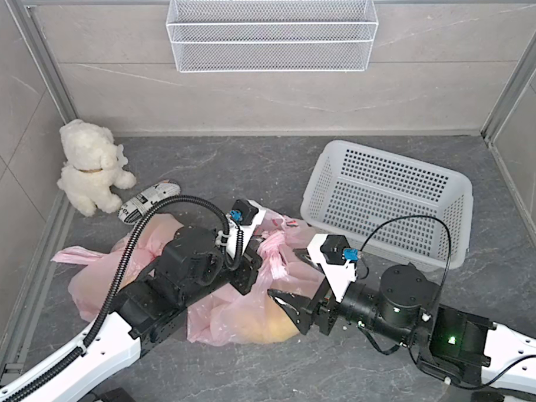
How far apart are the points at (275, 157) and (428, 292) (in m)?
0.715
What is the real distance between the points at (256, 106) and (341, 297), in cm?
71.1
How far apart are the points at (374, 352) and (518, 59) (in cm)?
80.2
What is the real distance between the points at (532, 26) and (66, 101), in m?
1.184
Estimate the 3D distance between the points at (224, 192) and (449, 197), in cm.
55.3
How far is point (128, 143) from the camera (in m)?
1.226
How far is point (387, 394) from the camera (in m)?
0.804
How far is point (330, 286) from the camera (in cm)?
57.9
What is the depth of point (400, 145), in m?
1.208
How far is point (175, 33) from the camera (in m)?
0.915
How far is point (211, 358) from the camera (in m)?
0.845
